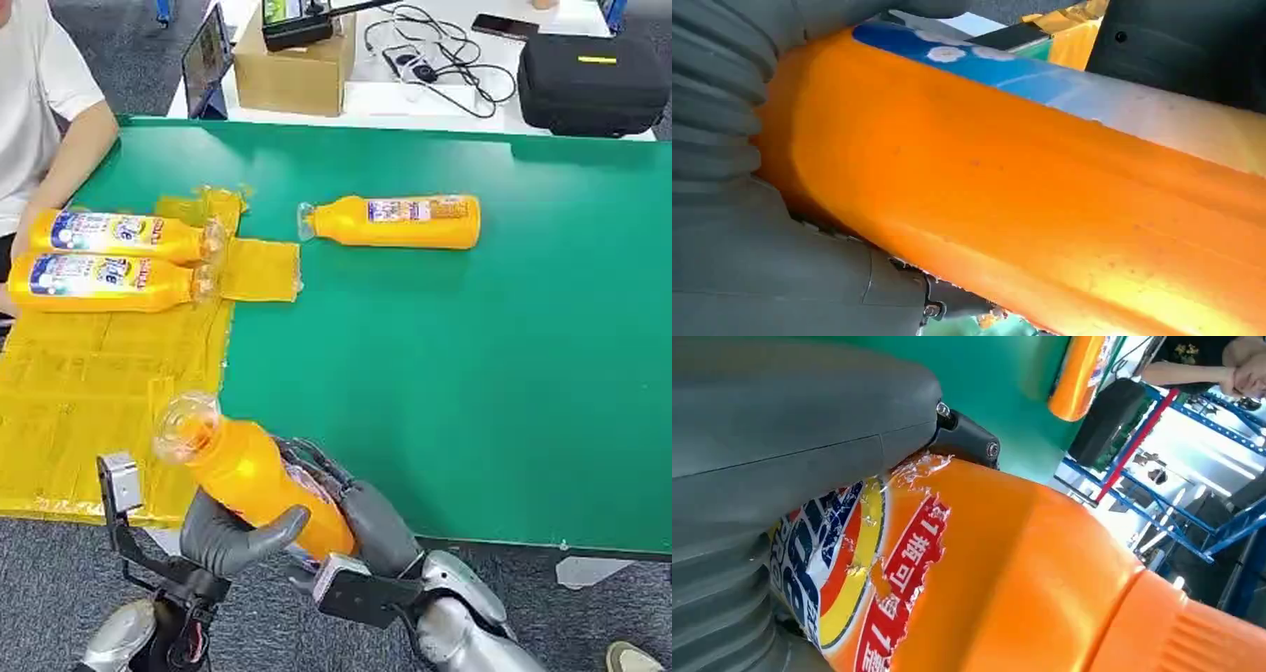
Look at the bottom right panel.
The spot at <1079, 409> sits 60.0 centimeters from the camera.
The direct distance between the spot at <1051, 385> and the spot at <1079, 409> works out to 7.5 centimeters.
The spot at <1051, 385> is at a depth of 60.9 centimeters.
